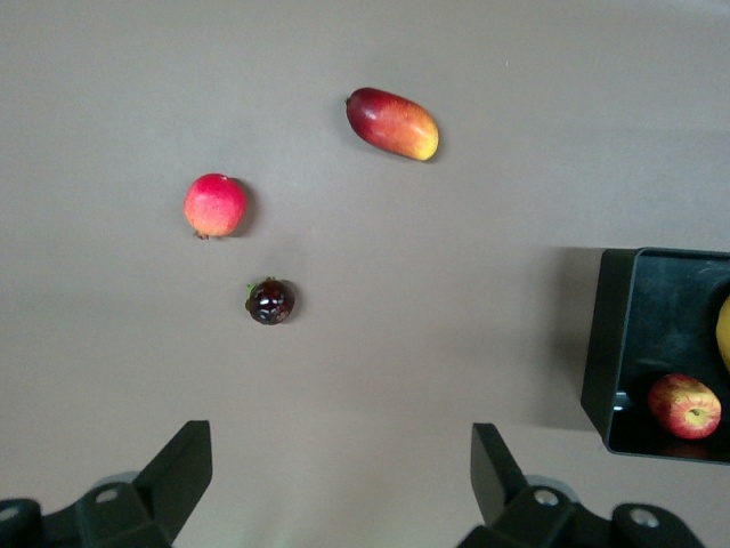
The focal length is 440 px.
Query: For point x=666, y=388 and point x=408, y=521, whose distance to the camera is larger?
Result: Point x=408, y=521 is the more distant one.
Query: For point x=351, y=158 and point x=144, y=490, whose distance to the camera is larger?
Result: Point x=351, y=158 is the more distant one.
